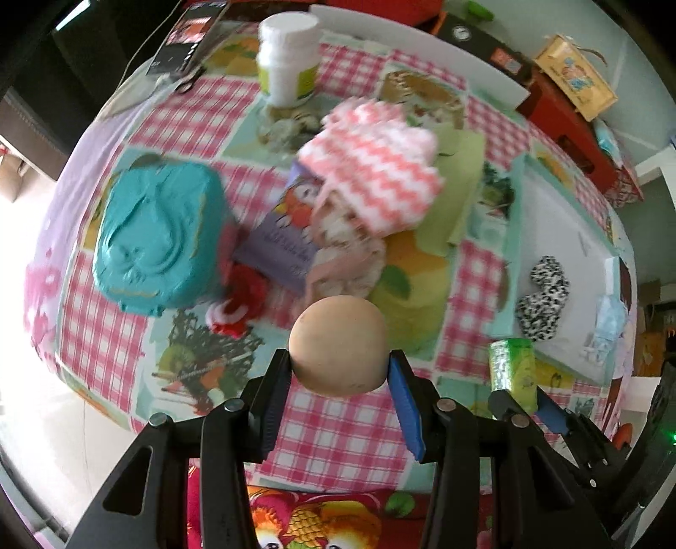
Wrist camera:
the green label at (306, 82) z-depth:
19 cm
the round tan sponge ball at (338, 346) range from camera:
10 cm
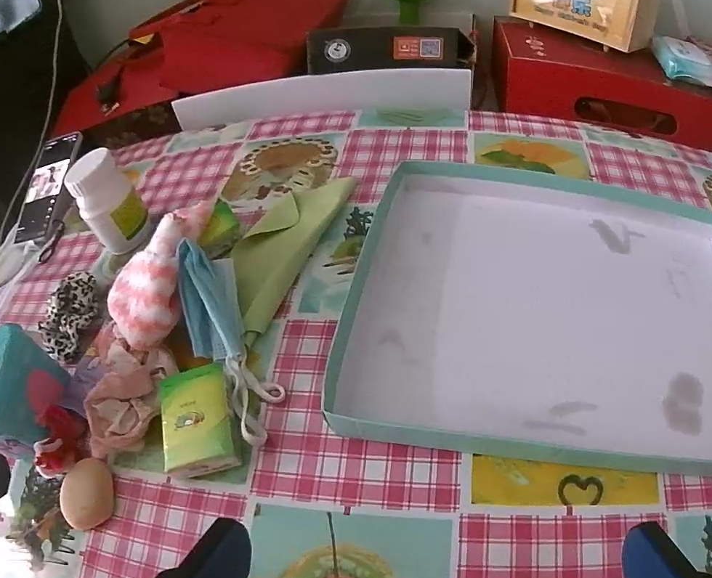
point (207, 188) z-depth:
45 cm
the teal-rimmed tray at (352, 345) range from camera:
28 cm
